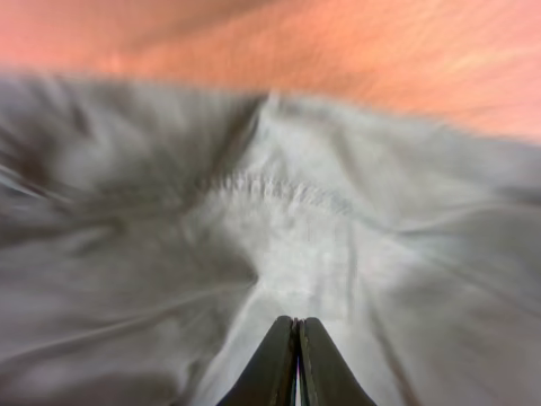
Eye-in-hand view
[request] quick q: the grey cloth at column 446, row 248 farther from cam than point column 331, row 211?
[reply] No.
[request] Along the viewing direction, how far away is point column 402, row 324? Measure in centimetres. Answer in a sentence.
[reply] From the lens, point column 402, row 324 is about 18.9 cm away.
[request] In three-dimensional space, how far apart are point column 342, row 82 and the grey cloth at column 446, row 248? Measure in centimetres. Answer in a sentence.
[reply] The vector from point column 342, row 82 to the grey cloth at column 446, row 248 has a length of 11.8 cm.
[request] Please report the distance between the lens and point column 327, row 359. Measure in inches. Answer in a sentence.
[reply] From the viewpoint of this photo, point column 327, row 359 is 2.7 in away.
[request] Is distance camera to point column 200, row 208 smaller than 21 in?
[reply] Yes.
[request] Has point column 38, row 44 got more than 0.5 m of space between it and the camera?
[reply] No.
